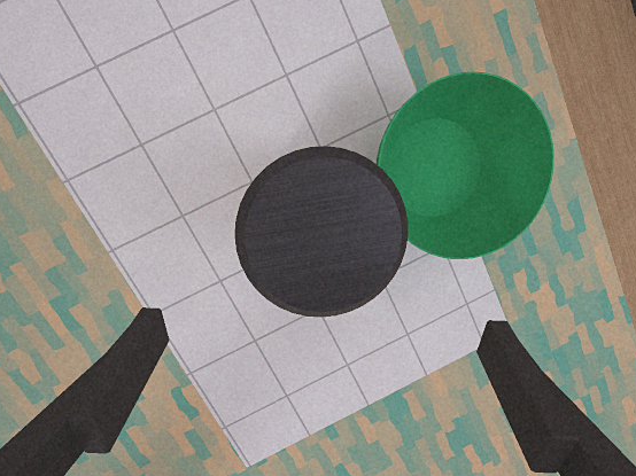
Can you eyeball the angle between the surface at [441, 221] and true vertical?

33 deg

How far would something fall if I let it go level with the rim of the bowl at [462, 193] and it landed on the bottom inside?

4.5 cm

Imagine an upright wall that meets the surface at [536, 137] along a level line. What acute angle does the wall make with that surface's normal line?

78 deg

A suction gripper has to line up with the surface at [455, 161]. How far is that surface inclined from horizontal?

0 deg

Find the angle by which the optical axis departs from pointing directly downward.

14 deg

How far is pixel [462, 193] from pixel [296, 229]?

16.9 cm

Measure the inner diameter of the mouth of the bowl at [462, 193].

10.6 cm

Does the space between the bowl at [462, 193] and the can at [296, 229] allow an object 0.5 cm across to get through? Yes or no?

Yes

